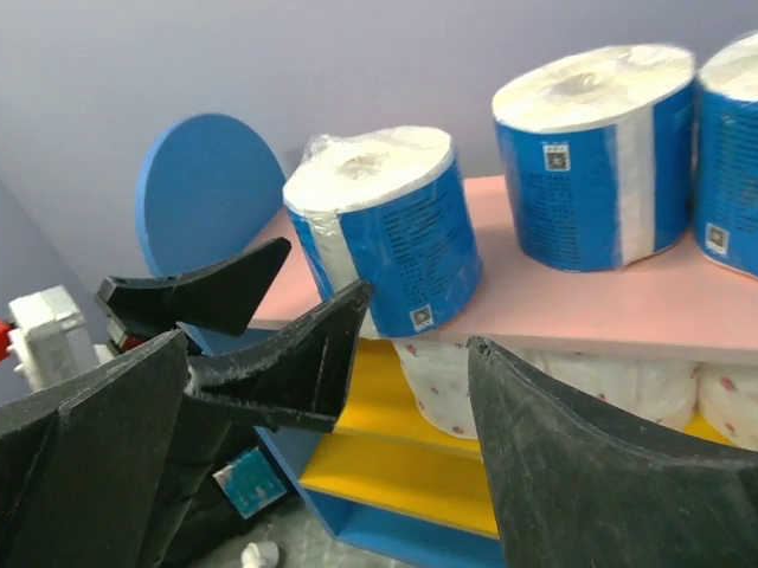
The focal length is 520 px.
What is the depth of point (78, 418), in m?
0.09
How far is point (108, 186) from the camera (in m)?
0.70
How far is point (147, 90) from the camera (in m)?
0.58
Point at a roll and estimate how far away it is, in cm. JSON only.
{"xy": [593, 115], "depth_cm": 26.7}
